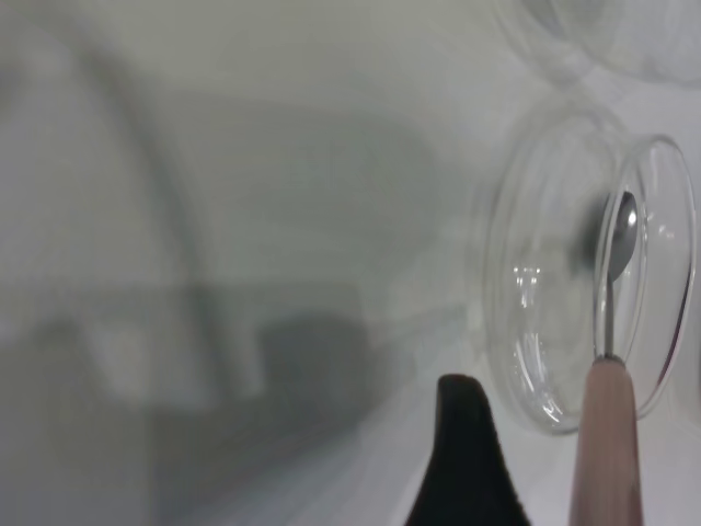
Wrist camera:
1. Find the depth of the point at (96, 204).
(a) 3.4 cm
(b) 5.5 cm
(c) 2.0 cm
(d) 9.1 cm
d
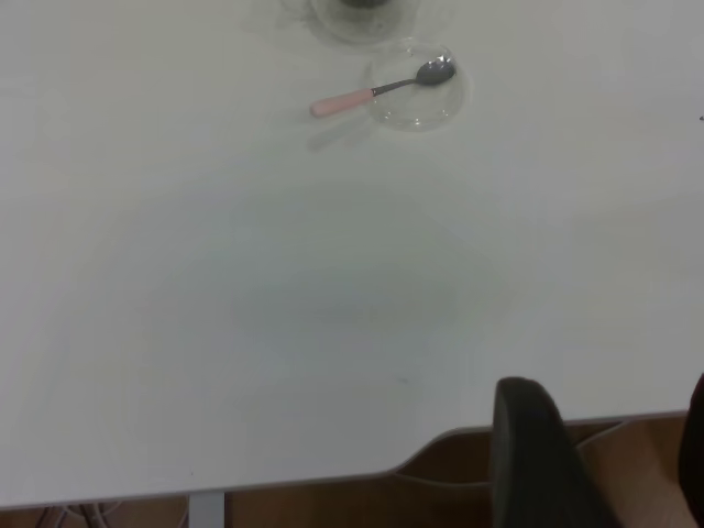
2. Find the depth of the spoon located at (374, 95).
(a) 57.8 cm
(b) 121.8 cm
a
